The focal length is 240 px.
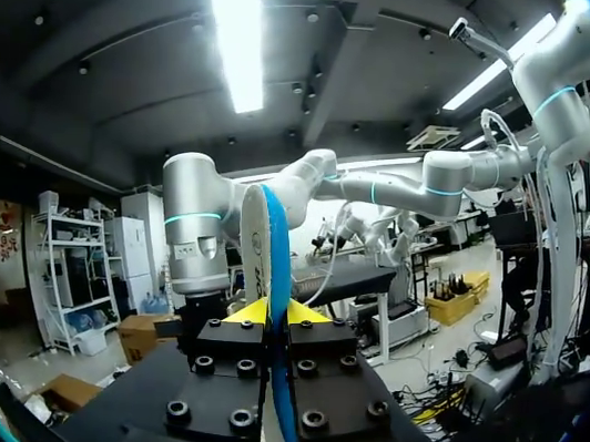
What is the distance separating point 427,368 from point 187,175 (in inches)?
72.23

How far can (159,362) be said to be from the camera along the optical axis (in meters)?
0.560

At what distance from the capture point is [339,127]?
4.805m

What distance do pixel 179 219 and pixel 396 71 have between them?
396.8 cm

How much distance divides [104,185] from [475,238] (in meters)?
8.443

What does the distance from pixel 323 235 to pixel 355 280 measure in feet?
3.313

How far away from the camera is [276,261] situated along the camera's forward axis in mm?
103

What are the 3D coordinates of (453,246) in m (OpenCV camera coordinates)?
(3.999, 0.665, 4.926)

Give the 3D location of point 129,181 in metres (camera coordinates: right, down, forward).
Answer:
(-3.427, -0.817, 3.941)

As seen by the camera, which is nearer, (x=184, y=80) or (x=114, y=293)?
(x=184, y=80)

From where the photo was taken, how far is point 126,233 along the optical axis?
343.2cm

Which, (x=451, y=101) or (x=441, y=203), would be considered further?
(x=451, y=101)

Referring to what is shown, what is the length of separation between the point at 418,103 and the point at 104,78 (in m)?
5.426

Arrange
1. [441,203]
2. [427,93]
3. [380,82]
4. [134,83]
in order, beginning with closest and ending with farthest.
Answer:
[441,203], [134,83], [380,82], [427,93]

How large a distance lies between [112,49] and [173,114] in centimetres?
169.8

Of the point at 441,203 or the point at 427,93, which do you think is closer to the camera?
the point at 441,203

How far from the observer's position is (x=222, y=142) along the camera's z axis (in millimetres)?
4445

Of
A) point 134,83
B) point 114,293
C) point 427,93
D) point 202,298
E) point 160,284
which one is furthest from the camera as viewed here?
point 160,284

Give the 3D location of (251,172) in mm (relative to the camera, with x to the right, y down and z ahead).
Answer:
(-909, -1021, 4767)

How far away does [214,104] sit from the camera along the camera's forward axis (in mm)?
3189

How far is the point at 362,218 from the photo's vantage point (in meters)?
1.601

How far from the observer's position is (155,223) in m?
4.467

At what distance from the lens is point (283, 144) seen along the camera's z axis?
4.709 meters
